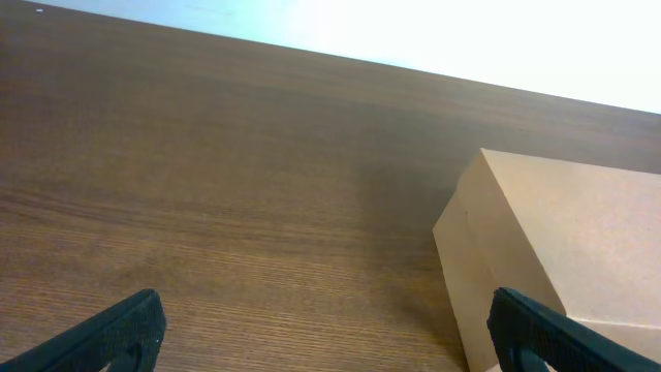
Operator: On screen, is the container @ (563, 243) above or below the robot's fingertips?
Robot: In the picture, the container @ (563, 243) is above the robot's fingertips.
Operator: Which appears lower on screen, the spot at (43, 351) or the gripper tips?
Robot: The spot at (43, 351) is lower in the photo.
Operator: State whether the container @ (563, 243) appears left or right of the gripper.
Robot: Right, no doubt.
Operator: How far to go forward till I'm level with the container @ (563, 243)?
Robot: About 9 centimetres, forward only.
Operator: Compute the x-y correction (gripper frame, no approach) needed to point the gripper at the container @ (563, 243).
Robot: Move the gripper 14 centimetres right and 4 centimetres down.
